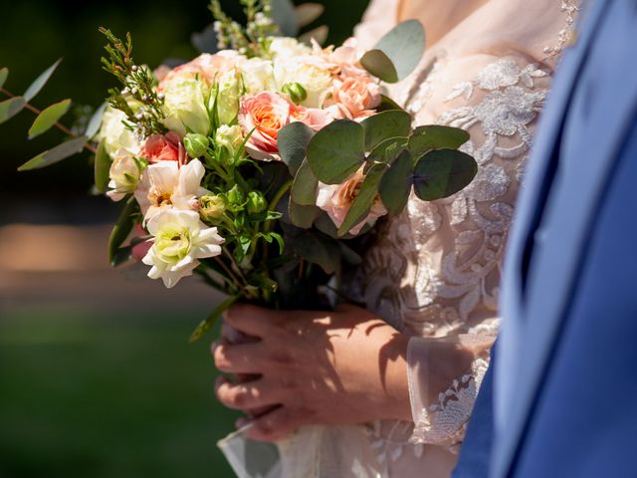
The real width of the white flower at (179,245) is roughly 0.047 m.
